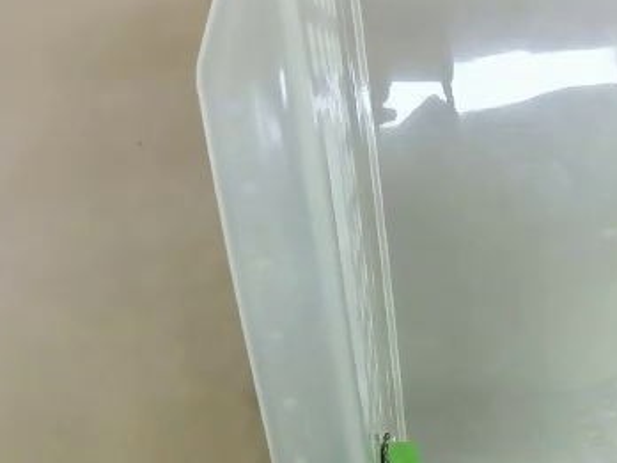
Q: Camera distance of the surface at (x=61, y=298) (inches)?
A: It's roughly 6.8 inches from the lens.
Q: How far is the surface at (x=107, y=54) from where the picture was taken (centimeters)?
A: Somewhere near 15.4 centimeters.
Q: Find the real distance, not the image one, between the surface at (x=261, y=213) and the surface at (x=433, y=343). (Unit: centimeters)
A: 9.6 centimeters
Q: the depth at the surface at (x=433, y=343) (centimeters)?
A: Depth: 16.3 centimeters.
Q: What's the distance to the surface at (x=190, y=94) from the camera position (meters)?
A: I'd estimate 0.155 meters.
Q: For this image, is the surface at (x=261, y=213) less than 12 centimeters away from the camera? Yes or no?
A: yes
